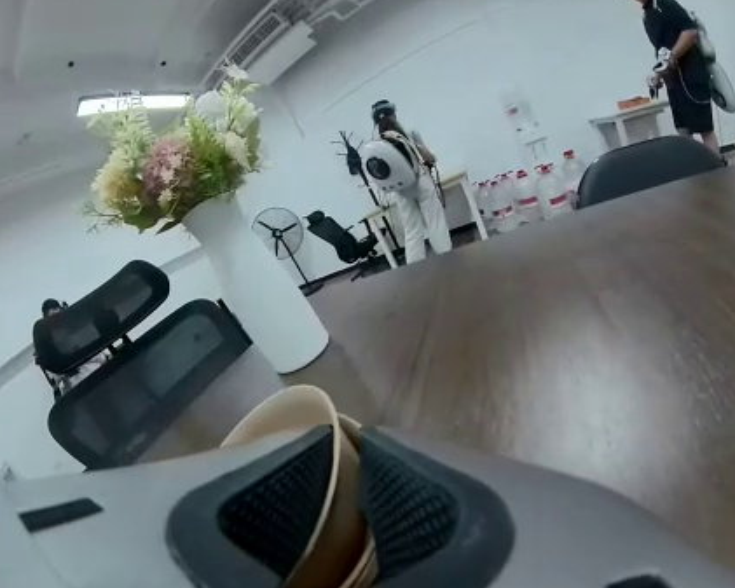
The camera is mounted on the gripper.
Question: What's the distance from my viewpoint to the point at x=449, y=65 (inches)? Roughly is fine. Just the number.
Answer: 85

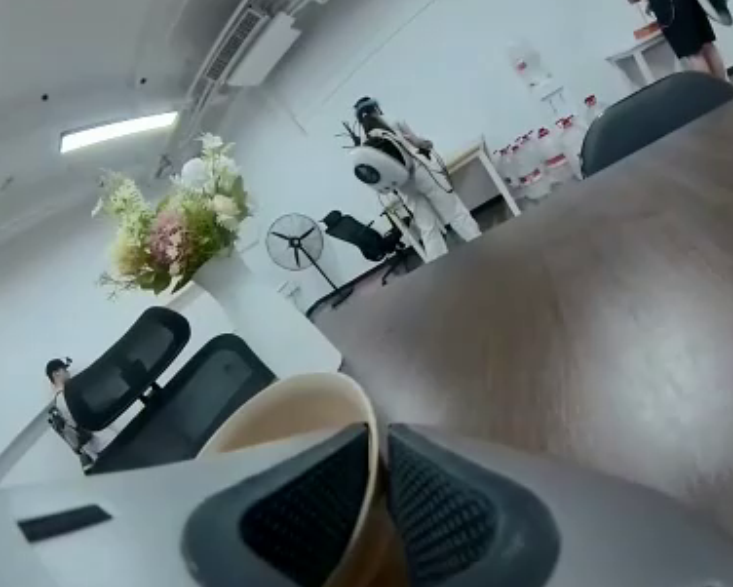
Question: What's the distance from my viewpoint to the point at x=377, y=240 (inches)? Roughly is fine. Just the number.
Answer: 126

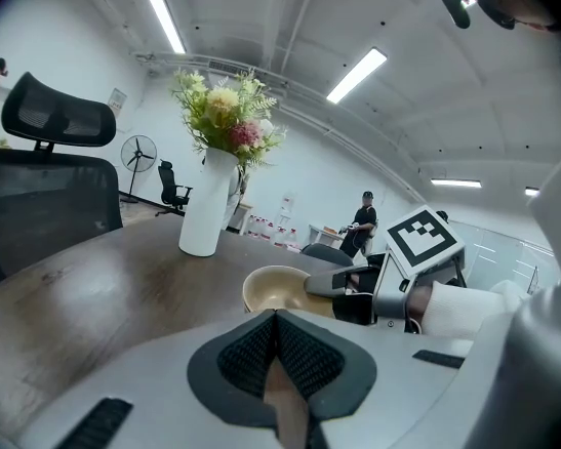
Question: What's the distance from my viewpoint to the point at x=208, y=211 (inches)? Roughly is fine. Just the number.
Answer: 12

